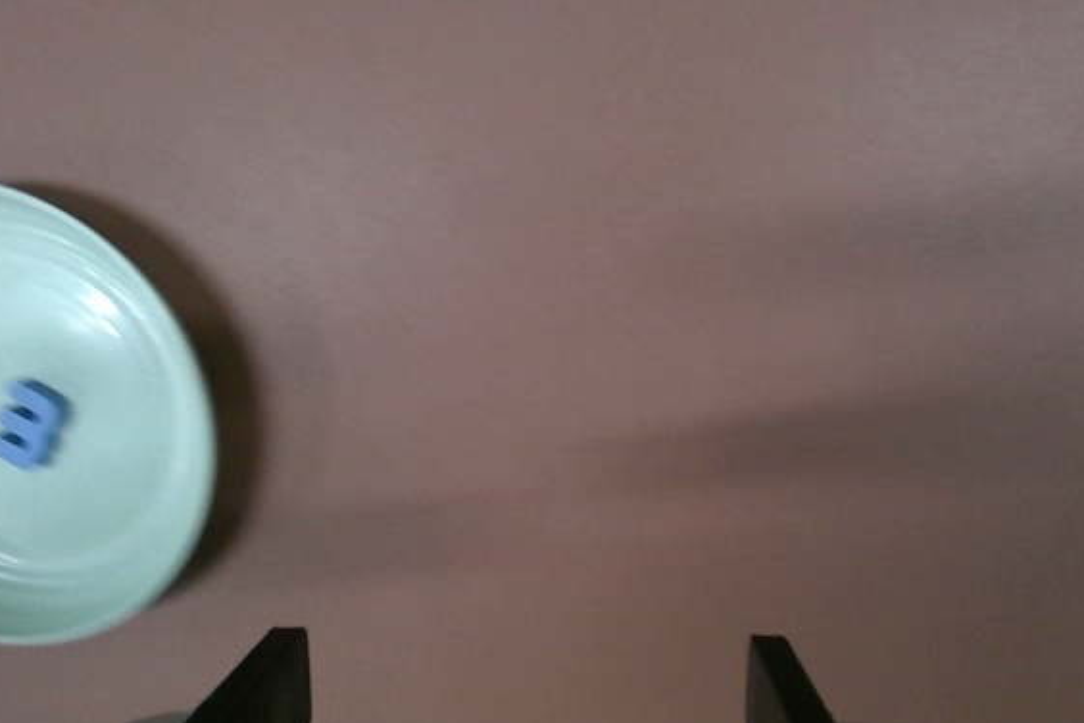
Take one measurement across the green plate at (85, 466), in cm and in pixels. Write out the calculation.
Actual size ≈ 17.6 cm
Opposite edges: (85, 227), (85, 635)
Size in pixels = 635 - 227 = 408 px
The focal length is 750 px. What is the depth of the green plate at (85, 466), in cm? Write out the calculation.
Distance = focal length × actual size / size in pixels = 750 × 17.6 / 408 = 32.4 cm
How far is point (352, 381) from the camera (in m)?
0.320
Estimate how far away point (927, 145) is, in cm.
28.8
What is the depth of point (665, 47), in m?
0.286
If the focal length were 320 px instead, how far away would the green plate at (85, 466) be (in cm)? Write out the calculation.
Distance = focal length × actual size / size in pixels = 320 × 17.6 / 408 = 13.8 cm
